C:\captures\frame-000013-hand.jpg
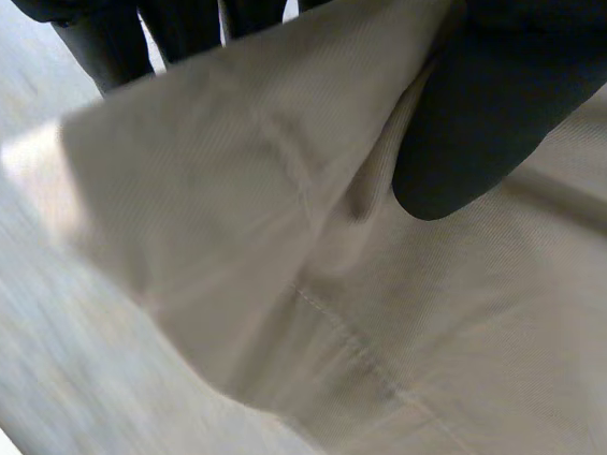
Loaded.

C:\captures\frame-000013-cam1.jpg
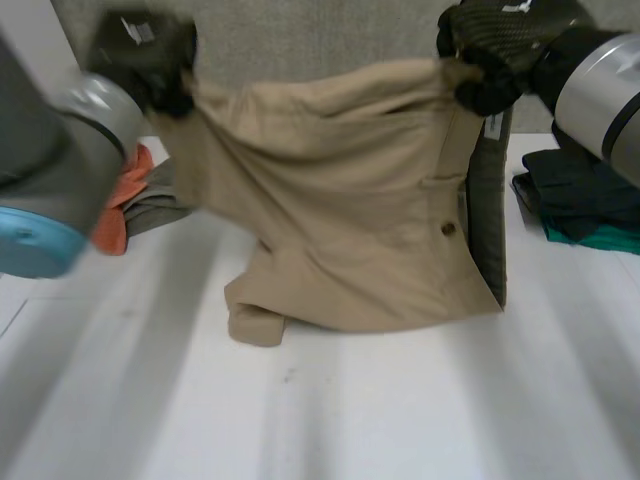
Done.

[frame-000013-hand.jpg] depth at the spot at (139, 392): 61cm
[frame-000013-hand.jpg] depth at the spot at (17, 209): 59cm
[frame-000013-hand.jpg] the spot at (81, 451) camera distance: 59cm
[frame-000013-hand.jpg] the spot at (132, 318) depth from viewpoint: 60cm
